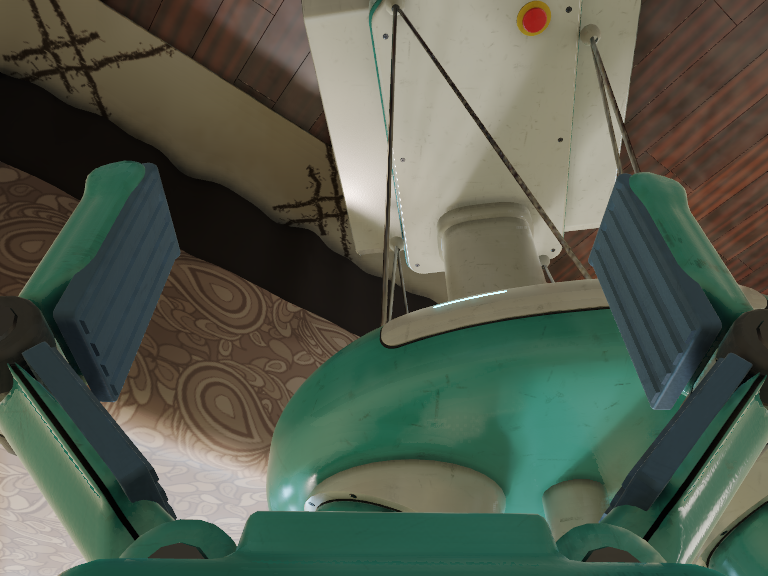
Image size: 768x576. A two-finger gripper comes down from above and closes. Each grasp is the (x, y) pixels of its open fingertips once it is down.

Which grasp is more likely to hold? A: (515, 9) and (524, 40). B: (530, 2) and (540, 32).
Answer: B

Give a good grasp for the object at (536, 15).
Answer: [[515, 30], [552, 6]]

